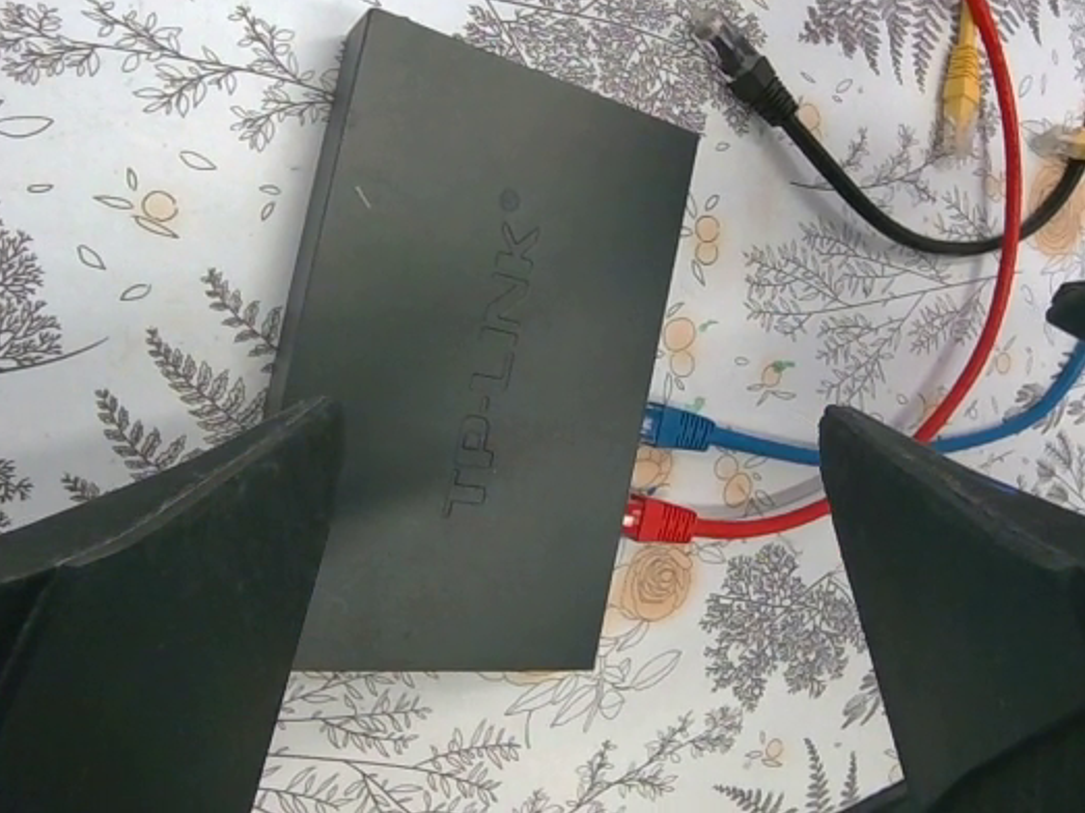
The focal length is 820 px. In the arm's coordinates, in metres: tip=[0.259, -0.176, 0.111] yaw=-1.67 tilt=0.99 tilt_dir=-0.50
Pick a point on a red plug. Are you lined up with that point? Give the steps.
Red plug: at (652, 519)
Spot straight below the gripper: (449, 394)
Gap right in the image: about 0.068 m
Gap up in the image: about -0.041 m
Image right, in the arm's axes = (cos(yaw), sin(yaw)) = (cos(-1.67), sin(-1.67)) = (-0.099, -0.995)
Image up, in the arm's axes = (-sin(yaw), cos(yaw)) = (0.995, -0.099)
Move = gap right * image right + gap up * image up = 0.068 * (-0.099, -0.995) + (-0.041) * (0.995, -0.099) = (-0.048, -0.064) m
Goal = tip + move = (0.259, -0.176) + (-0.048, -0.064) = (0.211, -0.240) m
Length of the move = sqrt((-0.048)^2 + (-0.064)^2) = 0.080 m
Lined up (within 0.02 m)? 0.080 >= 0.02, so no
